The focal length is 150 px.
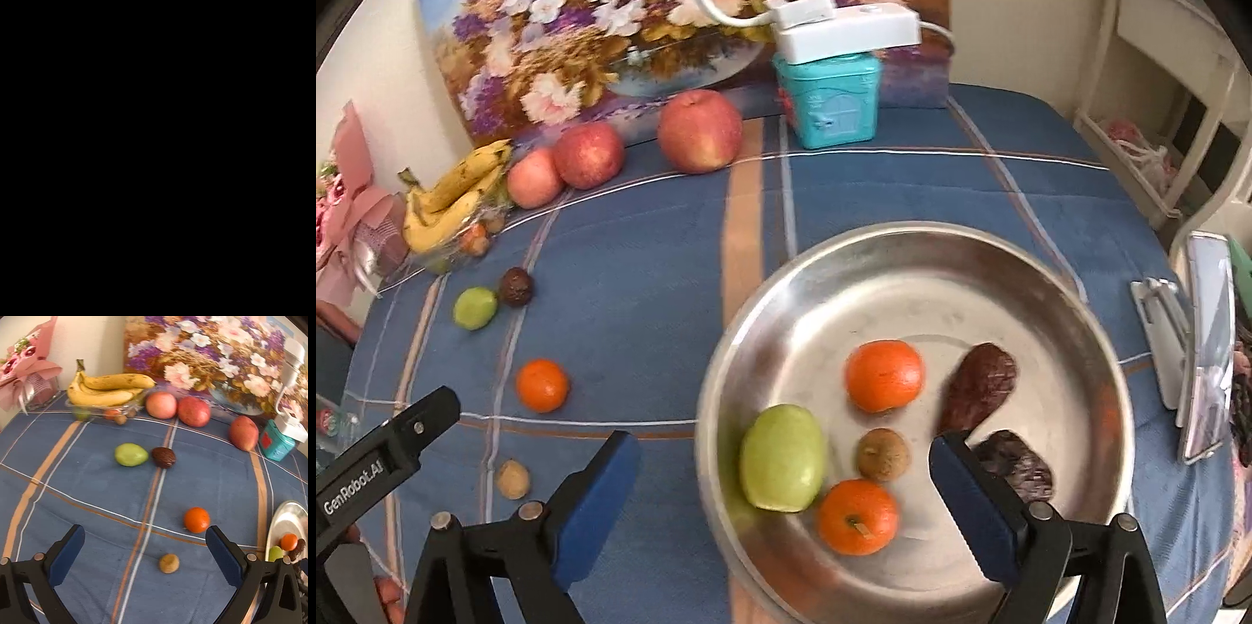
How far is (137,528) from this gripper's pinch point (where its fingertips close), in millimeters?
71

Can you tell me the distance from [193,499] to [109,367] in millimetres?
450

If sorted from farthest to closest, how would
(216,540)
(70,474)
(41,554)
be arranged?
(70,474) → (216,540) → (41,554)

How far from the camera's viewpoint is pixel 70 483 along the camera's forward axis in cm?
21.8

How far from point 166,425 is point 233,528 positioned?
244mm

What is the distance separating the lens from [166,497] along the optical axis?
0.22 m

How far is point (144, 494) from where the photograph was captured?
21.8 cm

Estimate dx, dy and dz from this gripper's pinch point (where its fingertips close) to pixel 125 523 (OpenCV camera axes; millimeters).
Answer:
(-30, 29, 63)

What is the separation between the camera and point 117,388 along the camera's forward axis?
28.5cm

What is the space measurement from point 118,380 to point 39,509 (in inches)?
11.77

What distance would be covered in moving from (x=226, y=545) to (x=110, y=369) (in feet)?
1.66

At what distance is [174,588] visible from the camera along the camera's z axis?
14.2 cm

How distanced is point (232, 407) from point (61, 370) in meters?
0.48

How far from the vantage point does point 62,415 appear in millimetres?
333

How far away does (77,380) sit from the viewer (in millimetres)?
274

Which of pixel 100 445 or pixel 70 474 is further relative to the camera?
pixel 100 445

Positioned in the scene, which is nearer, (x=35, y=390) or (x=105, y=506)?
(x=105, y=506)

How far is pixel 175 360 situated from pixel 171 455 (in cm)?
24.5

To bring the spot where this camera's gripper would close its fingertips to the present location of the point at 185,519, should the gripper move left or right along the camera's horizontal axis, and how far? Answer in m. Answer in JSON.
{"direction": "right", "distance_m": 0.052}

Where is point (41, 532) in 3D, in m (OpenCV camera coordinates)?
(-0.174, 0.095, 0.162)

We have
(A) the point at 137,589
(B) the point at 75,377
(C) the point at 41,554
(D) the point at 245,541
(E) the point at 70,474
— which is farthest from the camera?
(B) the point at 75,377

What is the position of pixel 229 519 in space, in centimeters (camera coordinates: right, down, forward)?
(12.4, 7.7, 20.2)

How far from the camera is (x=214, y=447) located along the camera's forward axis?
28.7cm

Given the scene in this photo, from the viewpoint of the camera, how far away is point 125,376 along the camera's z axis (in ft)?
0.86

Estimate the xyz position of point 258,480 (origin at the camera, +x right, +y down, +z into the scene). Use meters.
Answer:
(0.219, 0.016, 0.245)

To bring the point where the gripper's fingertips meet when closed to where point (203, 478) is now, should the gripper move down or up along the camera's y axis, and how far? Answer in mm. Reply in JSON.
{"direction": "up", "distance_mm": 32}

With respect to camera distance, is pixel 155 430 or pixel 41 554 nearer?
pixel 41 554
